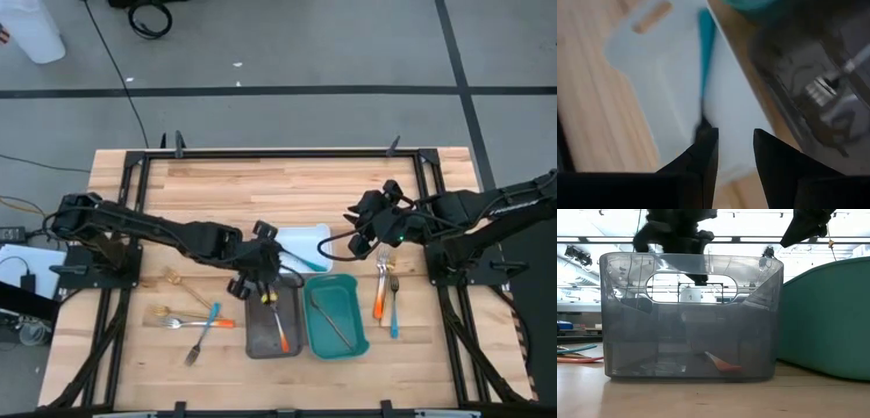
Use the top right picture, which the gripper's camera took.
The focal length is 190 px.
If the end effector travels 60 mm straight along where it's pointed, does it stop short of the grey tray at x=779, y=64? Reply YES or NO.
YES
Estimate the straight-line distance from the gripper tips to the teal-handled fork at x=705, y=40. Report lengths in millimeters. Tell me briefly.
169 mm, roughly.
Move the end effector until it points at the grey tray at x=779, y=64 — how far in each direction, sideways and vertical? Report lengths in millimeters. Reply in plain English.
53 mm to the right and 28 mm up to line up with the grey tray at x=779, y=64.
Estimate the vertical offset, in the tool frame, from the end-effector axis to the metal fork at x=849, y=64. Report lengths in millimeters. Tell me briefly.
Around 32 mm up, I think.
Is the metal fork at x=849, y=64 positioned to the left or right of the gripper in this frame? Tell me briefly.
Right, no doubt.
Along the approach vector, what's the offset from the TCP to the metal fork at x=849, y=64? Report lengths in millimeters. Tell me briefly.
91 mm or so.
